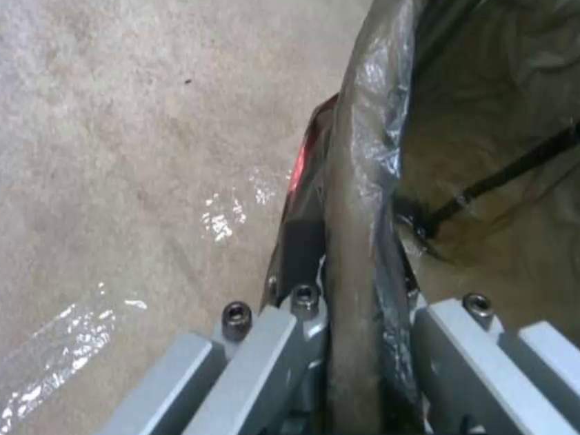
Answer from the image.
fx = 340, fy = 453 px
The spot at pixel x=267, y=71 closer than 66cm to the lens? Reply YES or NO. YES
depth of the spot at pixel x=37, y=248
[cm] ~32.3cm
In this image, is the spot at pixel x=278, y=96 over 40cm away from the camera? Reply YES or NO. YES
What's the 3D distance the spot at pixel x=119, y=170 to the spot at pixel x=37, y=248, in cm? ~9.9cm
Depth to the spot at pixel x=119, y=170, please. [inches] ~15.0in
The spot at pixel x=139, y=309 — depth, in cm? ~34.3cm
